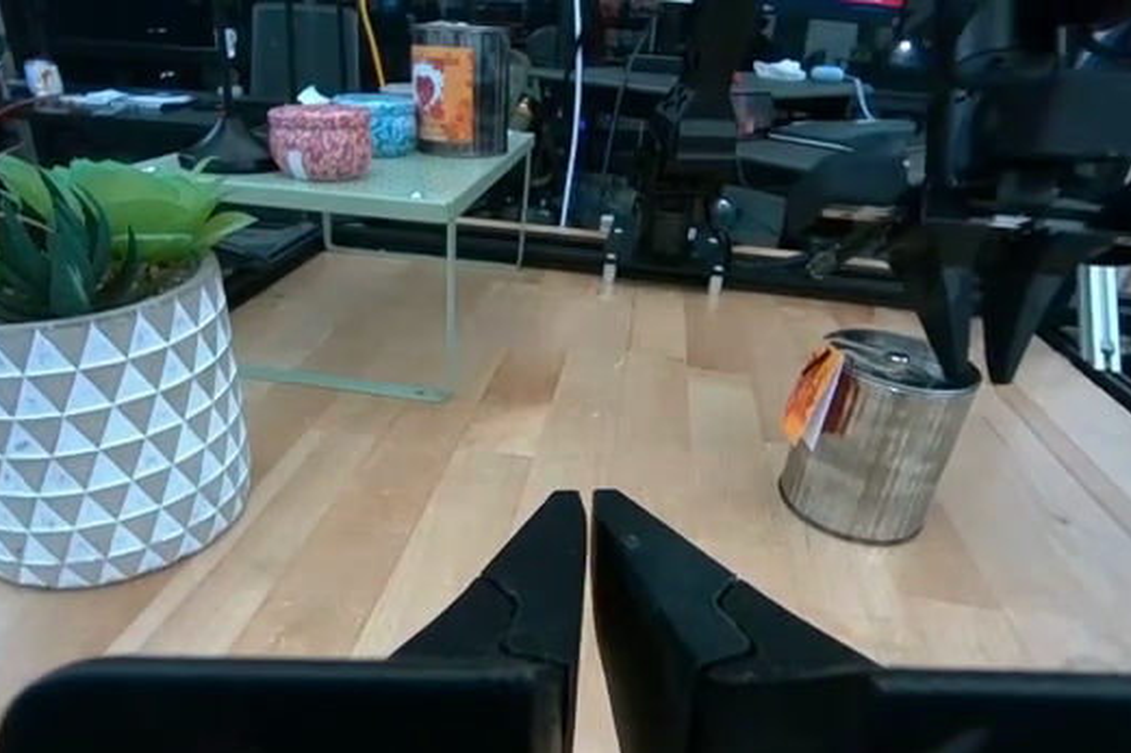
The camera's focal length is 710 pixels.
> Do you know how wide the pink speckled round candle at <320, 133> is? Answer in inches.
The pink speckled round candle at <320, 133>: about 1.7 in.
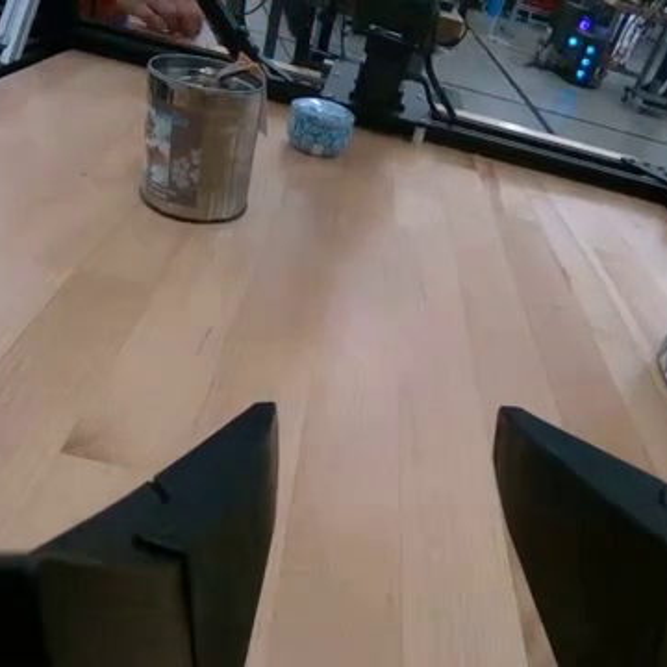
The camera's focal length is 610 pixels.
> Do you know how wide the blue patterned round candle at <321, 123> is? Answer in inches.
The blue patterned round candle at <321, 123>: about 2.2 in.
